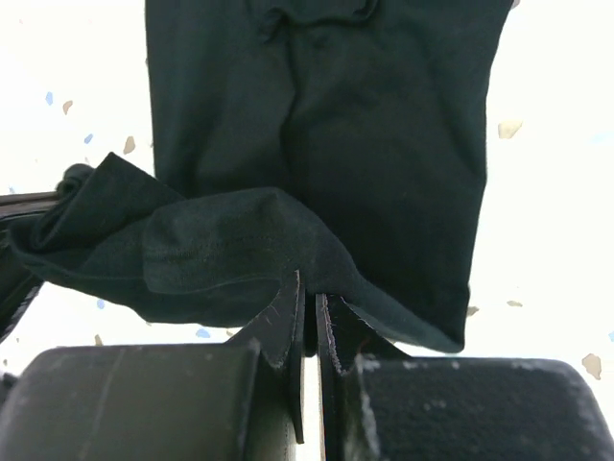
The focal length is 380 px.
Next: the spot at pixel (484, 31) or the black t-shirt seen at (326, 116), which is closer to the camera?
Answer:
The spot at pixel (484, 31).
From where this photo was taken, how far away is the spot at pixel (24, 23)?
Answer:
32.2 centimetres.
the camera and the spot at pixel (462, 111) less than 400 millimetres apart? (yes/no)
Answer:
Yes.
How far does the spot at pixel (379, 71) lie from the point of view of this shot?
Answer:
22.4 centimetres.
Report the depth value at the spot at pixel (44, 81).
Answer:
33.0 centimetres.
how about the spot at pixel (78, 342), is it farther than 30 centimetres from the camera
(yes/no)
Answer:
Yes.
